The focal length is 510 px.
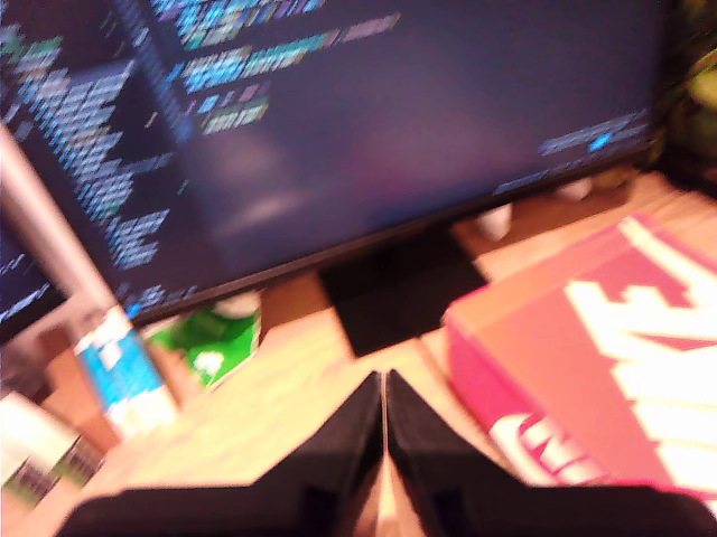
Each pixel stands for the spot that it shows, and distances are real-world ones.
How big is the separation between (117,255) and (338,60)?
23.4cm

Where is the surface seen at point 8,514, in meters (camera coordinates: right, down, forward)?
(-0.330, 0.215, 0.459)

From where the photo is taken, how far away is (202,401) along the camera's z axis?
525mm

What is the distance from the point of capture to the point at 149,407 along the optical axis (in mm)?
486

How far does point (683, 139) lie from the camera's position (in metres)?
0.599

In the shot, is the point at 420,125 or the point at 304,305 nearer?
the point at 420,125

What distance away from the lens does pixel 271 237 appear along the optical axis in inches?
17.53

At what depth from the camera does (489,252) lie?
62.8 centimetres

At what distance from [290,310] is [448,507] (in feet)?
1.800

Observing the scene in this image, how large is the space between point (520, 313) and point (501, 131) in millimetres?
169

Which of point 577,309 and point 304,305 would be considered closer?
point 577,309

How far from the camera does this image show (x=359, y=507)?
90 mm

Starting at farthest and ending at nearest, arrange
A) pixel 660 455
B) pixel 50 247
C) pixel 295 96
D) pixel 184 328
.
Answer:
pixel 184 328 > pixel 50 247 > pixel 295 96 > pixel 660 455

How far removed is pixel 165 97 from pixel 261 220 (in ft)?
0.393

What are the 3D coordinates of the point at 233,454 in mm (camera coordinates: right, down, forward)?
(-128, 165, 474)

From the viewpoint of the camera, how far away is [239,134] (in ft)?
1.264

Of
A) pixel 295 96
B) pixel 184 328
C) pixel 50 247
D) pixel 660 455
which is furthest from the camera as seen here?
pixel 184 328

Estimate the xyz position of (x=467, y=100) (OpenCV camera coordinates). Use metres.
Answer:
(0.081, -0.151, 0.429)

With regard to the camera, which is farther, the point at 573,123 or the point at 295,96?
the point at 573,123

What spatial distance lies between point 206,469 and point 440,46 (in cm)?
41.7

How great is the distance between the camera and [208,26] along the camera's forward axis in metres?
0.339

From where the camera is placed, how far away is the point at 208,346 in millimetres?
560

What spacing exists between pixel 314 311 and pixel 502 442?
0.267 metres
